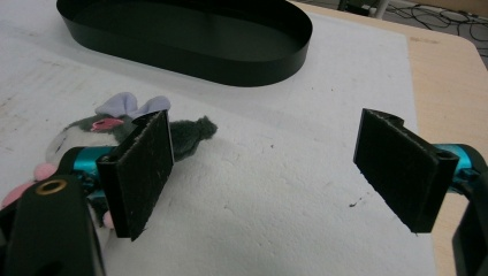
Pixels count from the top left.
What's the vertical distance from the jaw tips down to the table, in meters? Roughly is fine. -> 0.07
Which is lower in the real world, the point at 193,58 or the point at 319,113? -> point at 319,113
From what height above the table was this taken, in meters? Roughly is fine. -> 0.16
